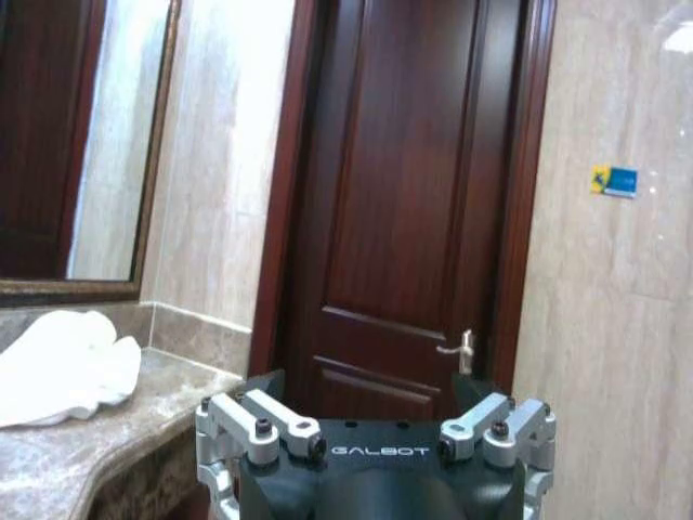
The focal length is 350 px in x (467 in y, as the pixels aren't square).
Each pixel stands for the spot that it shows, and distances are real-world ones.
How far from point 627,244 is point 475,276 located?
0.405 metres

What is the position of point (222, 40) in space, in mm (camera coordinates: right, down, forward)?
(-447, -586, 1227)

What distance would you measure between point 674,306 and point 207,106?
1.485 metres

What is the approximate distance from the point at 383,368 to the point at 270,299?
15.88 inches

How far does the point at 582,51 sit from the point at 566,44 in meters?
0.044

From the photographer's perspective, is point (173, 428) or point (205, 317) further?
point (205, 317)

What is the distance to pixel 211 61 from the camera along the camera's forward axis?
1.228 metres

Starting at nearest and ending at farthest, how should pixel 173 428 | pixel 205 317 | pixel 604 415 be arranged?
pixel 173 428
pixel 604 415
pixel 205 317

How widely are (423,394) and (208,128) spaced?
98.8 cm

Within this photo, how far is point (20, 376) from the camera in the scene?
2.212 feet

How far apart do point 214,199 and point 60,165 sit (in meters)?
0.636

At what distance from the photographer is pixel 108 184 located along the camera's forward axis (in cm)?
126.5

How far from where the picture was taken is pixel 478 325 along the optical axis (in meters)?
1.106

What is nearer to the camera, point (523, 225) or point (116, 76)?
point (523, 225)

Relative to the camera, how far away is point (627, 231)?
976mm

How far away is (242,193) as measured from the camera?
1.188m

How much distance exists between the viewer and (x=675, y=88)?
38.28 inches

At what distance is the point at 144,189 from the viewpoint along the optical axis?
1.117 m

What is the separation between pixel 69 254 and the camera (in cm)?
127.6

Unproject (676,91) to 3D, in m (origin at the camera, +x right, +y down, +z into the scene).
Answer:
(0.898, -0.358, 0.972)

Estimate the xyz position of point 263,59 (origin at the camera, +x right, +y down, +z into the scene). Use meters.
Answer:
(-0.297, -0.527, 1.205)

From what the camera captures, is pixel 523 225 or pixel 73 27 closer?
pixel 523 225

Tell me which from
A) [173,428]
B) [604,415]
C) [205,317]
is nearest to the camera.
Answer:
[173,428]
